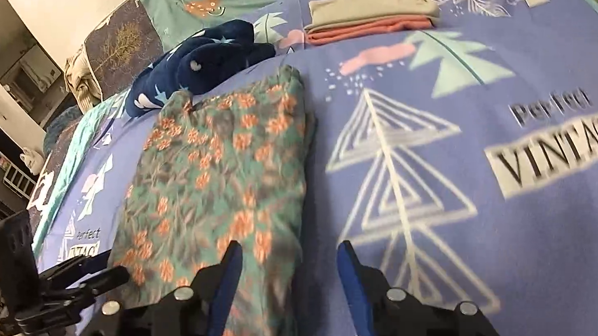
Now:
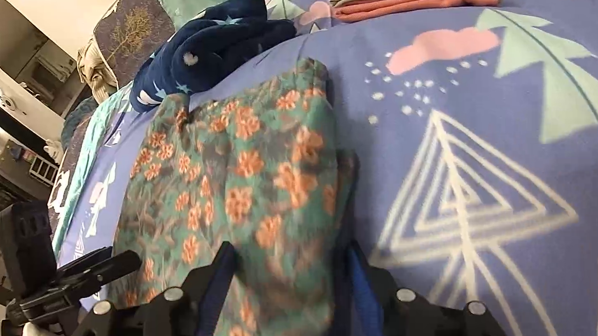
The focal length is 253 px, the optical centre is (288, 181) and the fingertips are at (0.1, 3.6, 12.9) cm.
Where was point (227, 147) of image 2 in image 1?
[231, 116]
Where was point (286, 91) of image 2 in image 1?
[272, 85]
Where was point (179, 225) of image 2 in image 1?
[192, 170]
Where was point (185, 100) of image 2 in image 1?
[190, 96]
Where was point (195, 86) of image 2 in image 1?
[195, 89]
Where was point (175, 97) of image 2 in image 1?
[182, 93]
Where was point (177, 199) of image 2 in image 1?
[188, 157]
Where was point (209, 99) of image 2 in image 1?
[208, 96]
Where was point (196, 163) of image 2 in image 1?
[203, 134]
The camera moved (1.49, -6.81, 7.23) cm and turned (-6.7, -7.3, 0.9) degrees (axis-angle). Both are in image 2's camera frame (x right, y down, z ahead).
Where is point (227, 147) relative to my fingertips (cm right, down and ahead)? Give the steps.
Same point in image 1: (231, 116)
Lens distortion: small
Corrected for the turn = (231, 116) rotated by (6.7, 7.3, -0.9) degrees = (261, 86)
Disparity in y = 86 - 147 = -61 px
Pixels from centre = 86 - 181 = -95 px
Depth = (focal length * move down - pixels from centre * move ahead) / disparity = (253 * (-6.81) - (-95) * 7.23) / (-61) = (-1722.93 - (-686.85)) / (-61) = -1036.08 / (-61) = 17.0 cm
Right of the camera = (x - centre x) * depth / focal length = (227 - 288) * 17.0 / 253 = -4.1 cm
Down from the camera = (y - centre y) * depth / focal length = (147 - 181) * 17.0 / 253 = -2.3 cm
From the fingertips = (right, down, depth) - fingertips = (-4.1, -2.3, 17.0) - (0.1, 3.6, 12.9) = (-4.2, -5.9, 4.1) cm
Is that point where the fingertips would close? no
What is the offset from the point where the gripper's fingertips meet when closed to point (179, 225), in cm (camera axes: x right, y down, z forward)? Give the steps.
Same point in image 1: (192, 170)
Lens distortion: small
Corrected for the turn = (192, 170) rotated by (6.7, 7.3, -0.9) degrees = (226, 142)
Disparity in y = 142 - 225 = -83 px
Pixels from centre = 142 - 181 = -39 px
Depth = (focal length * move down - pixels from centre * move ahead) / disparity = (253 * (-6.81) - (-39) * 7.23) / (-83) = (-1722.93 - (-281.97)) / (-83) = -1440.96 / (-83) = 17.4 cm
Right of the camera: about -8.1 cm
Down from the camera: about 3.3 cm
From the fingertips = (right, down, depth) - fingertips = (-8.1, 3.3, 17.4) - (0.1, 3.6, 12.9) = (-8.2, -0.3, 4.5) cm
Is that point where the fingertips would close? no
